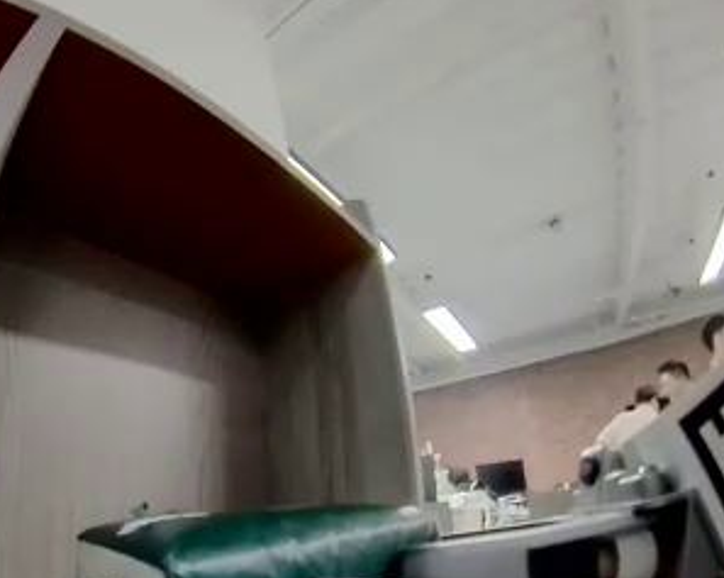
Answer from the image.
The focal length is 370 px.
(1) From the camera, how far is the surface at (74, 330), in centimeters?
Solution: 18.2 centimeters
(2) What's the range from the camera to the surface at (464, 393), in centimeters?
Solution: 475.7 centimeters
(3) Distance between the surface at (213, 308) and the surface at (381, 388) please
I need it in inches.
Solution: 6.2 inches
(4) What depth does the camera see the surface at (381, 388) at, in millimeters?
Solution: 260 millimeters
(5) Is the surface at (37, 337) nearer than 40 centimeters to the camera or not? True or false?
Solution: True
